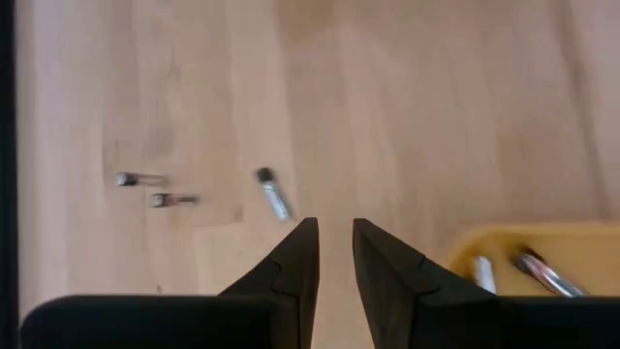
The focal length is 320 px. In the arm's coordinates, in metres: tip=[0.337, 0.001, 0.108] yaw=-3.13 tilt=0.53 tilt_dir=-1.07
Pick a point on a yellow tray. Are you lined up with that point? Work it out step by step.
Yellow tray: pixel (577, 247)
Going straight down, the gripper lands at: (372, 223)
Error right in the image ≈ 0.122 m
Error up in the image ≈ -0.014 m
Image right, in the arm's axes = (cos(yaw), sin(yaw)) = (cos(-3.13), sin(-3.13)) = (-1.000, -0.012)
Image up, in the arm's axes = (-sin(yaw), cos(yaw)) = (0.012, -1.000)
Move = error right · image right + error up · image up = 0.122 · (-1.000, -0.012) + (-0.014) · (0.012, -1.000) = (-0.122, 0.013) m
Target = tip + move = (0.337, 0.001) + (-0.122, 0.013) = (0.215, 0.014) m
Length of the move = √((-0.122)² + 0.013²) = 0.123 m
Lined up (within 0.02 m)? 0.123 ≥ 0.02, so no
